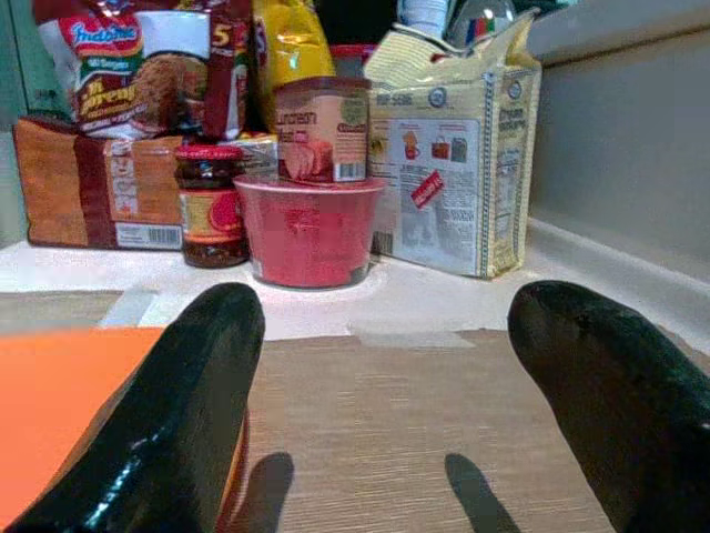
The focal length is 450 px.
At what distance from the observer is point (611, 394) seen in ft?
0.227

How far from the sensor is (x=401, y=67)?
1.410ft

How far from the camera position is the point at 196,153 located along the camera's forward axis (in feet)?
1.263

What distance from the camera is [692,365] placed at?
2.50 inches

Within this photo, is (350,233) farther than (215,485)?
Yes

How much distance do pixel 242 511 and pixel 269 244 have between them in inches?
9.23

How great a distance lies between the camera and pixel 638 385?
0.208 ft

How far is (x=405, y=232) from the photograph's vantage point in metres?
0.450

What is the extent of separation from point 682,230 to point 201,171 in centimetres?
39.2

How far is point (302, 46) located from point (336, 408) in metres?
0.359

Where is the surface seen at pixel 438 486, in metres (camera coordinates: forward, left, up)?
(0.166, -0.032, -0.086)

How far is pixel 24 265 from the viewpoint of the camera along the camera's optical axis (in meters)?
0.398

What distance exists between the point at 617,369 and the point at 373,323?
0.811ft

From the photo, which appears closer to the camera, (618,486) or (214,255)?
(618,486)

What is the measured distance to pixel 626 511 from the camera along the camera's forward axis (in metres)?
0.070

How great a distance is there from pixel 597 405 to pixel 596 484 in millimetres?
16

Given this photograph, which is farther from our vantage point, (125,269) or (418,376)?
(125,269)

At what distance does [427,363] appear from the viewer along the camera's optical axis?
256mm

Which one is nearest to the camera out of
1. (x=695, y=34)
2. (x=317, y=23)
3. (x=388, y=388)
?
(x=388, y=388)

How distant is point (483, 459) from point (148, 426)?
160 millimetres

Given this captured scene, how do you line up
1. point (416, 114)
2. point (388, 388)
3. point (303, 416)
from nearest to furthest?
1. point (303, 416)
2. point (388, 388)
3. point (416, 114)

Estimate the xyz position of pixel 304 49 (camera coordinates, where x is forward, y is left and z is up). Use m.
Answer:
(0.433, 0.049, 0.208)

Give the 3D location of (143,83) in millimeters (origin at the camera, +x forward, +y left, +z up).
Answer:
(415, 200, 167)
